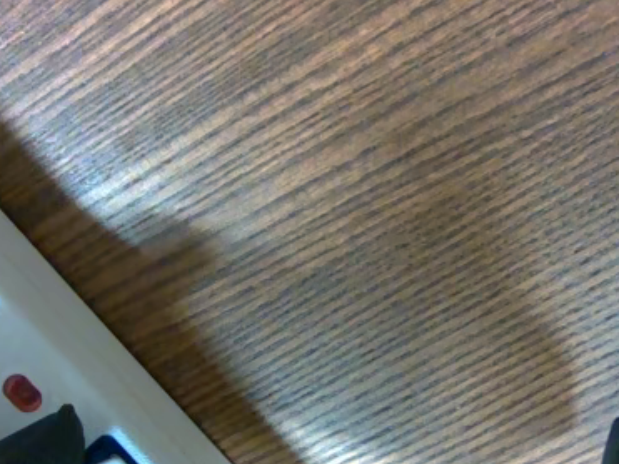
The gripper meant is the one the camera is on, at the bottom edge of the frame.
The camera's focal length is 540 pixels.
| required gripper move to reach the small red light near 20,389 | left by 5.9cm, up by 0.6cm and forward by 0.6cm |
